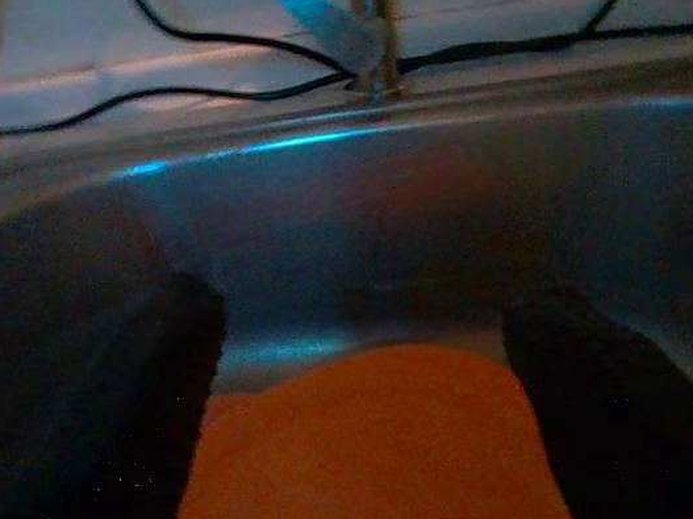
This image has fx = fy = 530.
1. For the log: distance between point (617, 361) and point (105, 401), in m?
About 0.065 metres.
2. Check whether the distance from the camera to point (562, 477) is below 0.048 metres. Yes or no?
No.
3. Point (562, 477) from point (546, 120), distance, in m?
About 0.264 metres.
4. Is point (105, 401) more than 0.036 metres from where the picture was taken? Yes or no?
Yes.
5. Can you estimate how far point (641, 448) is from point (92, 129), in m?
About 0.401 metres.
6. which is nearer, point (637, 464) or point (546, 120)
Point (637, 464).
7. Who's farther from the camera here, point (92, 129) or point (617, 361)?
Point (92, 129).
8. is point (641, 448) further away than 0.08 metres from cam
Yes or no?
No.
